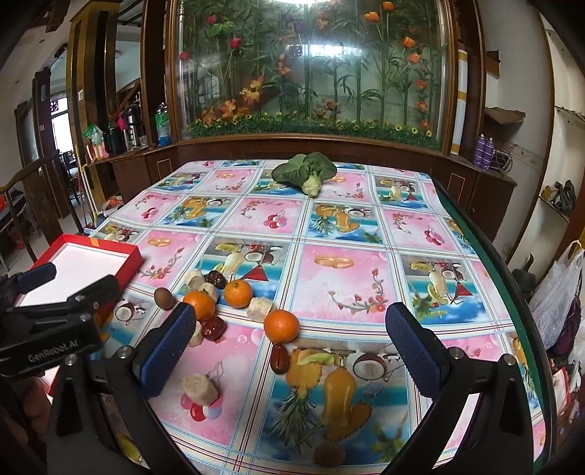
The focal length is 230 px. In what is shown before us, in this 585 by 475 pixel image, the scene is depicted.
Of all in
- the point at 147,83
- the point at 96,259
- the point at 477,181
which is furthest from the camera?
the point at 147,83

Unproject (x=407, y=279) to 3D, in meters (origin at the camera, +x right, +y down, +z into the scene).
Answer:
(0.158, 0.052, 0.271)

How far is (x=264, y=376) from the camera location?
175 millimetres

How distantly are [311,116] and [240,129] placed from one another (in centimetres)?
44.9

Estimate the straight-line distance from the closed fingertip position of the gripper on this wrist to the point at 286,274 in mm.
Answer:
155

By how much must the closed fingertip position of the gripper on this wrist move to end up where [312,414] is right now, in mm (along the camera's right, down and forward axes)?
(18, 107, 15)

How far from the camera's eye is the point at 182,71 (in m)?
1.074

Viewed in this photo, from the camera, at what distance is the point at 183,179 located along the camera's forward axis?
0.577 meters

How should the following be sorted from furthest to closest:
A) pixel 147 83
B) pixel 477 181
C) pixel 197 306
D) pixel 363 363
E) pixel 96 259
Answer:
pixel 147 83, pixel 477 181, pixel 96 259, pixel 197 306, pixel 363 363

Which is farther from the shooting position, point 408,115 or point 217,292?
point 408,115

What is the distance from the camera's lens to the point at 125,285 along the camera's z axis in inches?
10.02

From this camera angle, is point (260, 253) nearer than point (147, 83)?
Yes

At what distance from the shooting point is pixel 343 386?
0.542 feet

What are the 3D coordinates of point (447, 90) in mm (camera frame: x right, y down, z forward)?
(970, -926, 890)

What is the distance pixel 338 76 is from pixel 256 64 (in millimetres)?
490

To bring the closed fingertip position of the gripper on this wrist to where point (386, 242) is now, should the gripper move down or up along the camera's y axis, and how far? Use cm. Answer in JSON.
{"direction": "up", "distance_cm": 3.5}

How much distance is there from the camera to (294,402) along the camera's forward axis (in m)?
0.155

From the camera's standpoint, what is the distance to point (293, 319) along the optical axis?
197 mm

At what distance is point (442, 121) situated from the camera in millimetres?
1027

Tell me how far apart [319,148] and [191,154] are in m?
0.851

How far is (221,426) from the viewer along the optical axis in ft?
0.432

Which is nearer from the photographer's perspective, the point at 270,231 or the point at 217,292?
the point at 217,292

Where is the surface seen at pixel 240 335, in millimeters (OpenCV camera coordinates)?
(-51, 96, 212)

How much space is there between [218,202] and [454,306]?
0.465m

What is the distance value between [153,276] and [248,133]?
122.6 cm

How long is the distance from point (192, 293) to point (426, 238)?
374 mm

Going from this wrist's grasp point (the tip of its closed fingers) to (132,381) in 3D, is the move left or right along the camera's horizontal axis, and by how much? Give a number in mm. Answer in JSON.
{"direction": "left", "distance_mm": 51}
